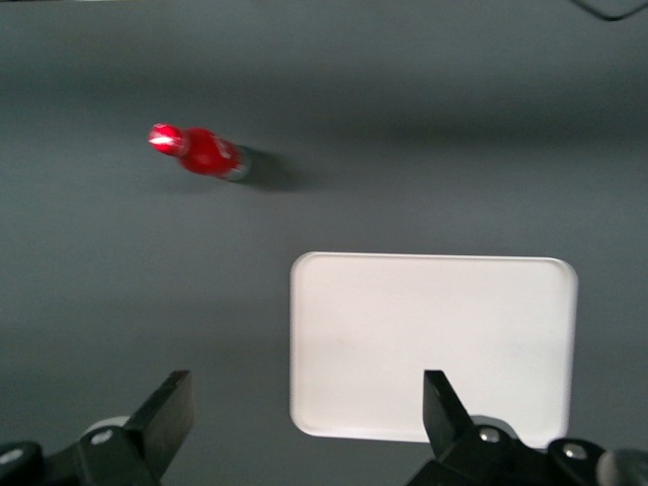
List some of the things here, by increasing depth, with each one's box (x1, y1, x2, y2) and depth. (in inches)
- red bottle: [149, 124, 251, 181], 16.7 in
- white rectangular tray: [291, 252, 577, 448], 21.4 in

